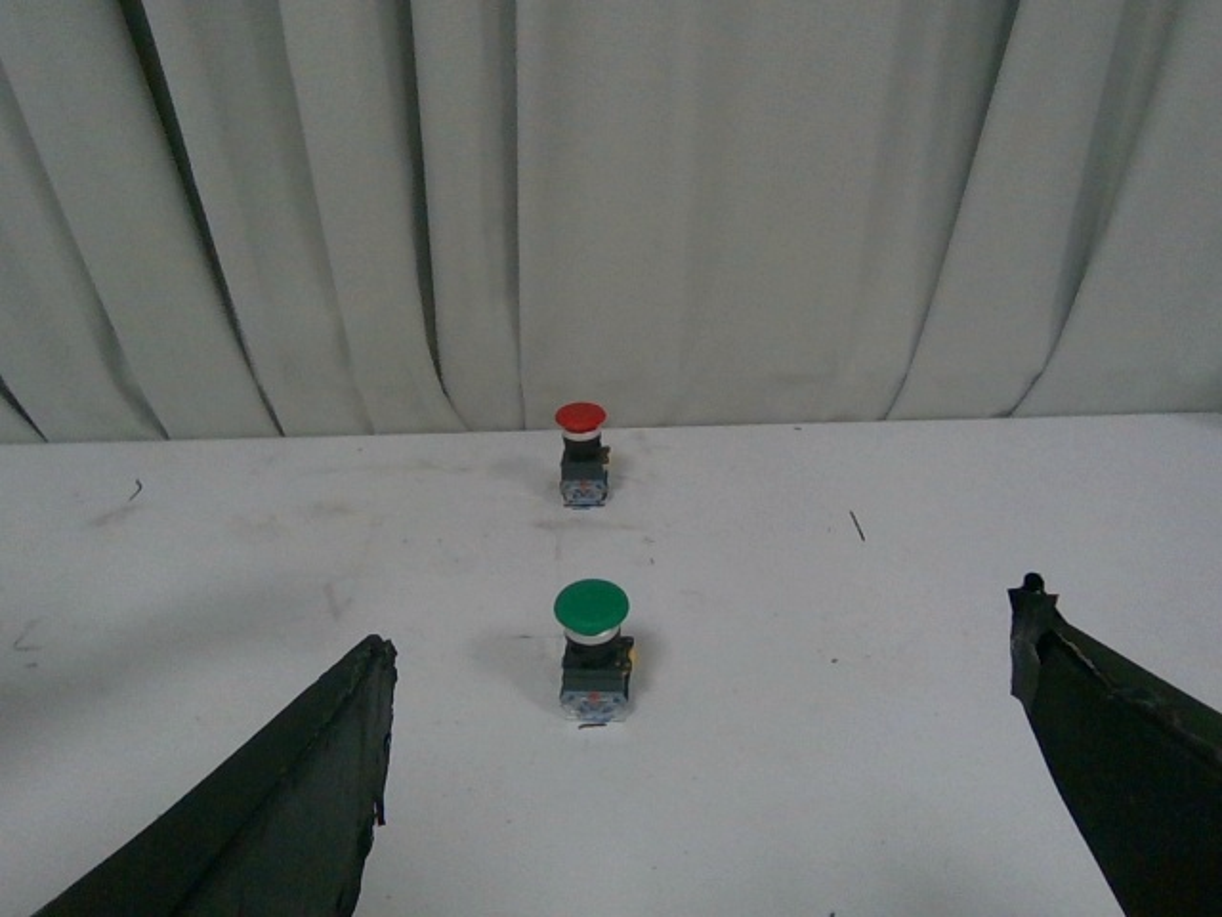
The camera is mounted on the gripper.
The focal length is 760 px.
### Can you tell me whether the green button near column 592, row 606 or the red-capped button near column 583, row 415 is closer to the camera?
green button

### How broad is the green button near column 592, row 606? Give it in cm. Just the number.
3.8

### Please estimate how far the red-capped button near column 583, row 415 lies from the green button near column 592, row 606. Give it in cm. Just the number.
21.6

